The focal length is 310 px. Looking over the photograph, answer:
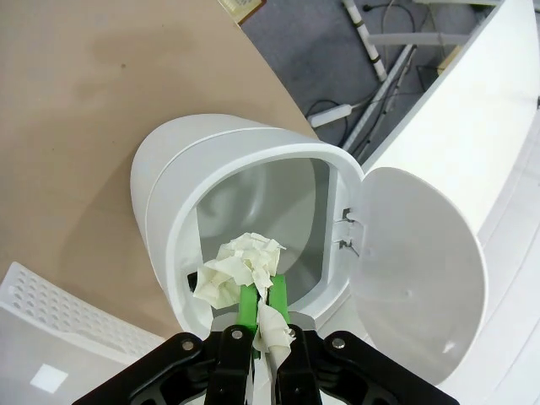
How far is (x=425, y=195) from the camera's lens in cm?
12.4

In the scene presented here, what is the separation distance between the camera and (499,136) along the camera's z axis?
25.83 inches

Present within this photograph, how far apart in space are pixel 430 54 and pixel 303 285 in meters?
2.103

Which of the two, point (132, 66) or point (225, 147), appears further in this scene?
point (132, 66)

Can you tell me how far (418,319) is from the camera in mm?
132

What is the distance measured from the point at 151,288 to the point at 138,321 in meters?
0.046

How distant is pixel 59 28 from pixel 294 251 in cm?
26.3

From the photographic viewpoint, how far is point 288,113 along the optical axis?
29.3 centimetres

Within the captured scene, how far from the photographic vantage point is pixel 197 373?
91 millimetres

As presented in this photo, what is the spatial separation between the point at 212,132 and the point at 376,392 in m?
0.150

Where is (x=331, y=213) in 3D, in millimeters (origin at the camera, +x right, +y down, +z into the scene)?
(40, 1, 198)

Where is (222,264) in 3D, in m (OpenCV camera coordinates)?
(-0.021, 0.023, 0.131)

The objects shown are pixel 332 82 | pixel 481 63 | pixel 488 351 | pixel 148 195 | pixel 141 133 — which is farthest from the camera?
pixel 332 82

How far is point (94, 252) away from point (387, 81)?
5.596 feet

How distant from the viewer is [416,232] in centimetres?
13.4

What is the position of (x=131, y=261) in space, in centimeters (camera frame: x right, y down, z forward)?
(-12.9, 4.7, 26.5)

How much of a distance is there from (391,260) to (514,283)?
1261mm

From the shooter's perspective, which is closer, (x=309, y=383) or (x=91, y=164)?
(x=309, y=383)

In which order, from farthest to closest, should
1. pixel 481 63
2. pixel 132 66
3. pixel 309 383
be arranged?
1. pixel 481 63
2. pixel 132 66
3. pixel 309 383

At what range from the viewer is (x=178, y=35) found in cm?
21.1

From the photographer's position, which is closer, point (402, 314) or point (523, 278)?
point (402, 314)

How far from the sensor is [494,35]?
48.1 centimetres

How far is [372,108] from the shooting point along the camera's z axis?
1529 mm
